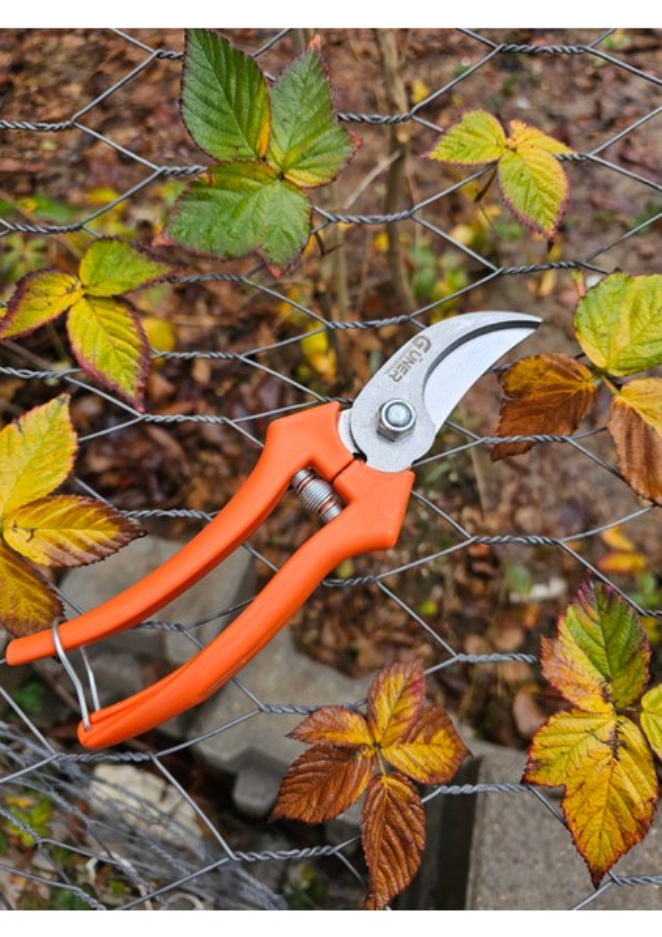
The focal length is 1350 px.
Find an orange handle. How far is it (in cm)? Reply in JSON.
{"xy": [266, 609], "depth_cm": 41.1}
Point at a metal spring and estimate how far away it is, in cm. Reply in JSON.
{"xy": [317, 494], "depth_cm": 43.0}
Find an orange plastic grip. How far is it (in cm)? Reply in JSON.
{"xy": [209, 541], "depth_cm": 41.3}
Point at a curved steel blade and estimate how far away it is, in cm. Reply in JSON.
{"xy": [430, 383], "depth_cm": 44.4}
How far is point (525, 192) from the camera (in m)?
0.439
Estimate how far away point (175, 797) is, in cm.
61.2
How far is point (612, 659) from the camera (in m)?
0.426
